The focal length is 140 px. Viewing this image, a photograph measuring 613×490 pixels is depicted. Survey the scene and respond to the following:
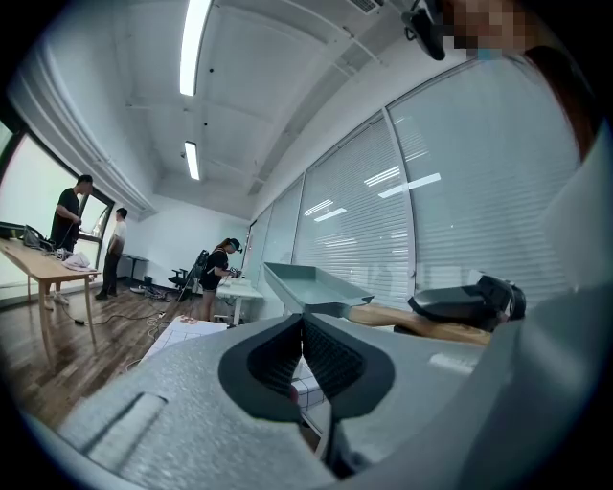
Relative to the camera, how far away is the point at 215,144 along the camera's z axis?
2.503 meters

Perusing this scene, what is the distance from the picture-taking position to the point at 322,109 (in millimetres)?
1748

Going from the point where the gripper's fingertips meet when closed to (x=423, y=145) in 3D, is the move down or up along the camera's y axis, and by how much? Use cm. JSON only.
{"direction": "up", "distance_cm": 57.8}

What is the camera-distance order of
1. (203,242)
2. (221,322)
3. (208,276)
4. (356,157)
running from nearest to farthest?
(356,157)
(208,276)
(221,322)
(203,242)

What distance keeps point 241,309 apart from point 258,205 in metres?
2.787

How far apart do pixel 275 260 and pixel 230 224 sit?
3094 mm

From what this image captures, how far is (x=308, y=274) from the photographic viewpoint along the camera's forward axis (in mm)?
362

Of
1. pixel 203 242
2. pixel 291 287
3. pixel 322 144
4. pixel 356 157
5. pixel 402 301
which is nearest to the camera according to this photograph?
pixel 291 287

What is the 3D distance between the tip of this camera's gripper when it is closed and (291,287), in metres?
0.195

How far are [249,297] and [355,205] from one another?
5.565 ft

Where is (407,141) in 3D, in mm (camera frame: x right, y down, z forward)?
(600, -607, 642)

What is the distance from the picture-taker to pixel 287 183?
2.154m

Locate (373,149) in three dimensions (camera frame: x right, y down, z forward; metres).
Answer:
(0.479, -0.671, 0.871)

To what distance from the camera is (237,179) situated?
388.4cm

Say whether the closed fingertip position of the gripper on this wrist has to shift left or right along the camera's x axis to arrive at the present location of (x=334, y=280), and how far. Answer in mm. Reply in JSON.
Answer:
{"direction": "right", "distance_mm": 57}

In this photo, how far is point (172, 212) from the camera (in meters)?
3.272

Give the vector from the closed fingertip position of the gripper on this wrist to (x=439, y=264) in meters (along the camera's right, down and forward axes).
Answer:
(0.525, 0.030, 0.346)

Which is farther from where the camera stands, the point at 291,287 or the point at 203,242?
the point at 203,242

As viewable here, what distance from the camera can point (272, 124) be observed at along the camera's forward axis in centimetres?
212.4

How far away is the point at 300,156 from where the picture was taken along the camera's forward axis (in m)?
1.986

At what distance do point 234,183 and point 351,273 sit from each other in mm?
4604

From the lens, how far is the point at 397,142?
27.28 inches

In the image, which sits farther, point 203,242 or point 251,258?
point 203,242

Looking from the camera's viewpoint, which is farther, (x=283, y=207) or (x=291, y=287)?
(x=283, y=207)

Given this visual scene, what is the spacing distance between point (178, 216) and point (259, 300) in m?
3.594

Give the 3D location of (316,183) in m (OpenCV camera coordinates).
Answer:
(0.113, -0.631, 1.436)

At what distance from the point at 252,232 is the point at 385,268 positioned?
411.0 cm
